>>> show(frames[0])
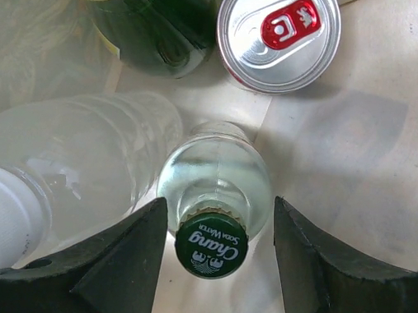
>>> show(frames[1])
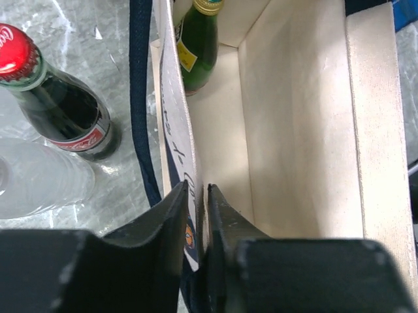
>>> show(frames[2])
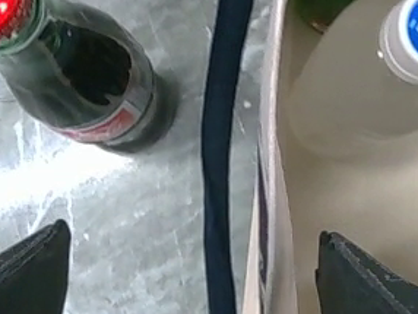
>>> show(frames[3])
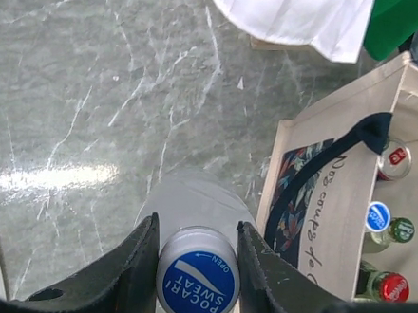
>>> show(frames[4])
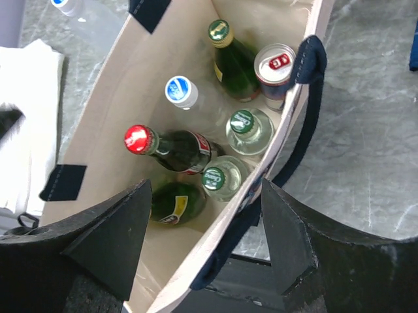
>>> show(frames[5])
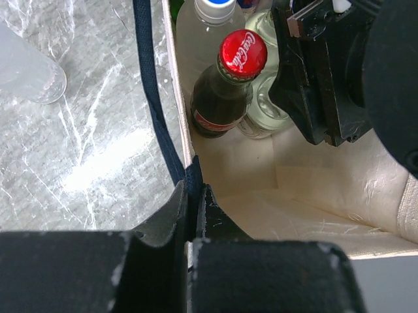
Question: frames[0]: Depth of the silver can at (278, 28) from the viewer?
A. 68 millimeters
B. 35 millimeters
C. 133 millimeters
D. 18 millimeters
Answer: C. 133 millimeters

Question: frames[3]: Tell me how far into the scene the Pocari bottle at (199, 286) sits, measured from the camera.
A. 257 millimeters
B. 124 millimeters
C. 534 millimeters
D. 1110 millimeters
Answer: B. 124 millimeters

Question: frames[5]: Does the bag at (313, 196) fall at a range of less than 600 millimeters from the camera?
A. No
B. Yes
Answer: B. Yes

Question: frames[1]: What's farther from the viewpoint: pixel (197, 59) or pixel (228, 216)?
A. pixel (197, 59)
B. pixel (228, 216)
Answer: A. pixel (197, 59)

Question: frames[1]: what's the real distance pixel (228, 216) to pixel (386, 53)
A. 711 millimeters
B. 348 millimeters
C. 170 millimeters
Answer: C. 170 millimeters

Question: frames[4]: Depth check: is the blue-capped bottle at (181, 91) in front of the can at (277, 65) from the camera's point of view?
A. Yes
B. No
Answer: A. Yes

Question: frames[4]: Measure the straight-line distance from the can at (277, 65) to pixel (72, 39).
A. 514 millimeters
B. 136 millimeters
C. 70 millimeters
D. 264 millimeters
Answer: A. 514 millimeters

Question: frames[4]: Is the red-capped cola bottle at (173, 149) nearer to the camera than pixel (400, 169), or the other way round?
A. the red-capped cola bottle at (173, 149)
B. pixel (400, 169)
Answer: A. the red-capped cola bottle at (173, 149)

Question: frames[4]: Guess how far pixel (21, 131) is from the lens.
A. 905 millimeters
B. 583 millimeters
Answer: B. 583 millimeters

